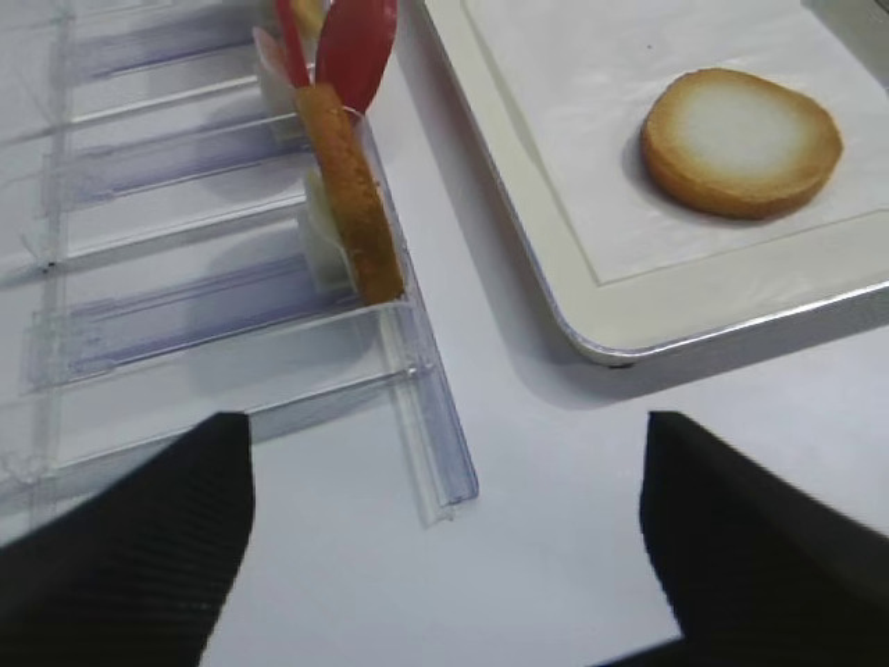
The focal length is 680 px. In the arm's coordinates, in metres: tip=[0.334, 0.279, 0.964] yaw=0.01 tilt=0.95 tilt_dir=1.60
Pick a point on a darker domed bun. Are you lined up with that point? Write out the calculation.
Darker domed bun: pixel (346, 196)
Going straight down, the gripper lands at: (458, 609)
Offset right in the image: about -0.039 m
Offset up in the image: about 0.129 m
Image right, in the arm's axes = (cos(yaw), sin(yaw)) = (cos(0.01), sin(0.01)) = (1.000, 0.010)
Image up, in the arm's axes = (-sin(yaw), cos(yaw)) = (-0.010, 1.000)
Move = offset right * image right + offset up * image up = -0.039 * (1.000, 0.010) + 0.129 * (-0.010, 1.000) = (-0.040, 0.129) m
Target = tip + move = (0.334, 0.279) + (-0.040, 0.129) = (0.294, 0.408) m
Distance to move = sqrt((-0.040)^2 + 0.129^2) = 0.135 m
Lined up (within 0.02 m)? 0.135 >= 0.02, so no
